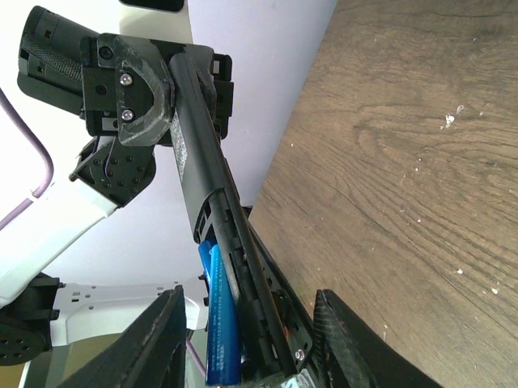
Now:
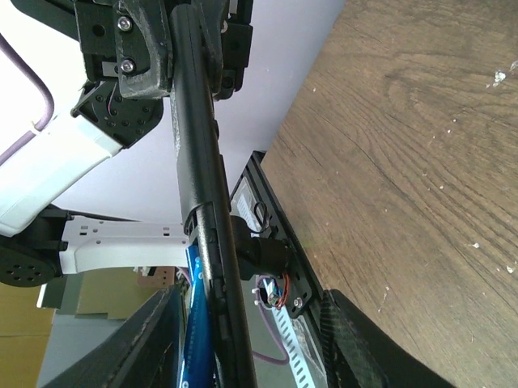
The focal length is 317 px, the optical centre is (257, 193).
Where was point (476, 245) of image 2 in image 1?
[460, 271]
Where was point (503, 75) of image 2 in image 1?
[452, 118]
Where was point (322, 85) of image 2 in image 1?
[299, 140]
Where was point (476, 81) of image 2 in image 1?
[431, 124]
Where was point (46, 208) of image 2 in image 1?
[37, 277]
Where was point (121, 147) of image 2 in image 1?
[116, 206]
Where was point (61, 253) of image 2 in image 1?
[51, 322]
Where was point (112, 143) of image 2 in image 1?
[108, 203]
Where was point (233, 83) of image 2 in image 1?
moved
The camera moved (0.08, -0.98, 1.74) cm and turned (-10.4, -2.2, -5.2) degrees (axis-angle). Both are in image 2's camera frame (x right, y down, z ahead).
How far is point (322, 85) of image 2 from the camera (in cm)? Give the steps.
Same point in image 1: (299, 140)
Lens distortion: small
Corrected for the turn = (299, 140) rotated by (10.4, 2.2, 5.2) degrees = (321, 83)
Shift in y = 83 - 85 = -2 px, too small to triangulate
Depth by eye ~ 56.8 cm
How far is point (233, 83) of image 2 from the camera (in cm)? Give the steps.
Same point in image 1: it moved, so can't triangulate
Depth by eye ~ 21.3 cm
